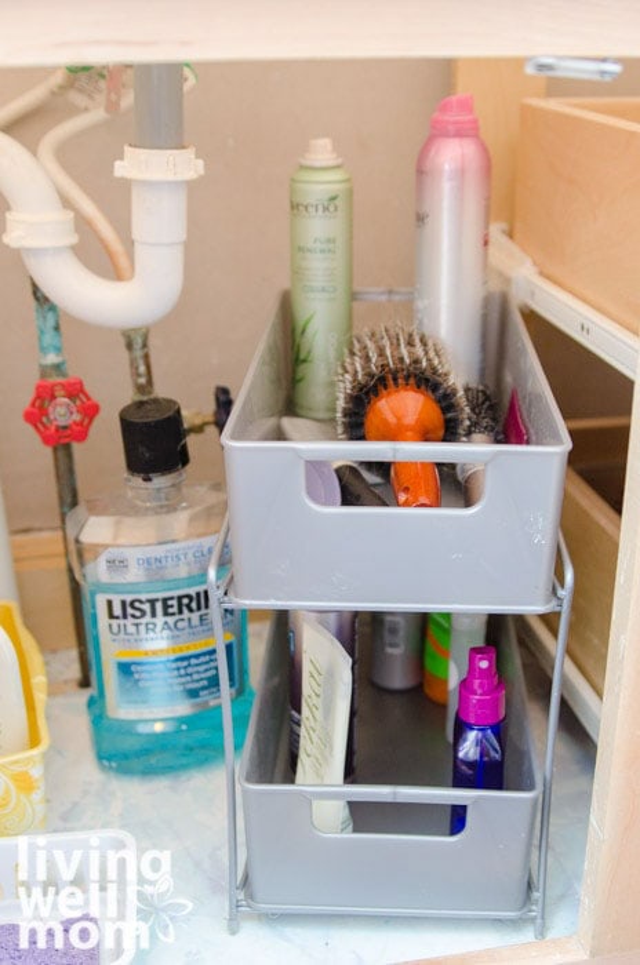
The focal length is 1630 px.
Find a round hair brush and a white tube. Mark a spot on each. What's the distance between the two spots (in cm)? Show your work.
Round hair brush: pixel (400, 401), depth ≈ 102.1 cm
White tube: pixel (77, 192), depth ≈ 115.1 cm
Gap across the image ≈ 27.0 cm
Depth gap = 115.1 - 102.1 = 13.0 cm
Distance = sqrt(gap across the image^2 + depth gap^2) = sqrt(27.0^2 + 13.0^2) = 30.0 cm
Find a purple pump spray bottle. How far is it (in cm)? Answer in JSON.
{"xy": [479, 729], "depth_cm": 102.1}
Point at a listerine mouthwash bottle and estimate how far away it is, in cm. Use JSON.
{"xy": [155, 605], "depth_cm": 113.5}
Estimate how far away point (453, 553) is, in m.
0.940
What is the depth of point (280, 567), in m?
0.948
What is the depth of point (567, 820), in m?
1.131
